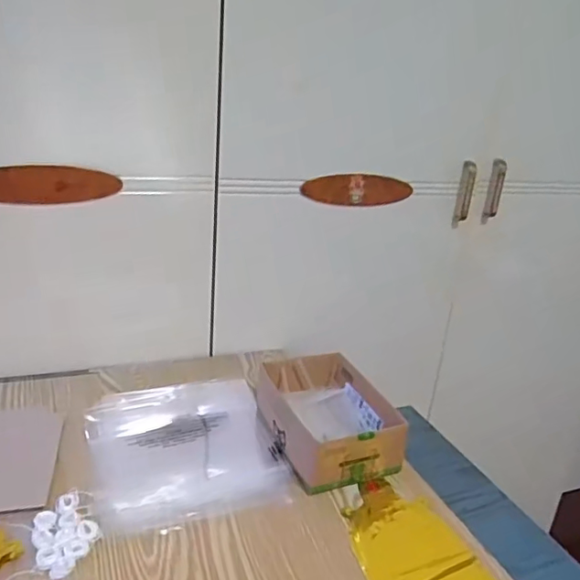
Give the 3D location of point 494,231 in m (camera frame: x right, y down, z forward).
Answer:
(0.497, -0.141, 1.333)

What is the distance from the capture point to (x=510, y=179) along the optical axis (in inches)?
51.63

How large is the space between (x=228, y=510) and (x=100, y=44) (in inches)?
23.45

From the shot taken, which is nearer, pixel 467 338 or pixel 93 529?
pixel 93 529

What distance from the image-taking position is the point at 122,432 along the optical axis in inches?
26.63

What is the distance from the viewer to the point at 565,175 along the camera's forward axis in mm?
1251

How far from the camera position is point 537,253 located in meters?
1.302

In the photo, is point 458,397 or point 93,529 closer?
point 93,529

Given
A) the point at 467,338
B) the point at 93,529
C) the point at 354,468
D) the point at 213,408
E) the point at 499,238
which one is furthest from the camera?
the point at 467,338

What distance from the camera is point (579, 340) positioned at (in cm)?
133.1

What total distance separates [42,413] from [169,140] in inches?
15.95

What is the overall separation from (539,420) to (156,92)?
49.23 inches

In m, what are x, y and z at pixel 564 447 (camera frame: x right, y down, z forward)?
(0.721, 0.414, 1.437)

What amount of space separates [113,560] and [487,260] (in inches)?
44.80

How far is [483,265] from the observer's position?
1.386 meters

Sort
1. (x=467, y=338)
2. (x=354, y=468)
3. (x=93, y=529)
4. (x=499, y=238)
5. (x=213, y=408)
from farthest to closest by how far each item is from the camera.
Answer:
(x=467, y=338) → (x=499, y=238) → (x=213, y=408) → (x=354, y=468) → (x=93, y=529)

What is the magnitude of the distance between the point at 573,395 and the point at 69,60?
1.334m

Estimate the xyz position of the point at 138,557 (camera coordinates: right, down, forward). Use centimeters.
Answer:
(-14.3, 25.2, 51.7)

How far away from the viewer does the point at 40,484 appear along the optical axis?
587 mm

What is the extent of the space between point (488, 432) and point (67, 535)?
1.259m

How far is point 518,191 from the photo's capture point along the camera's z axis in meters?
1.272

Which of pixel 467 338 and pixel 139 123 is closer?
pixel 139 123

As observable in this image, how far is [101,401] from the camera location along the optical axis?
72.8cm
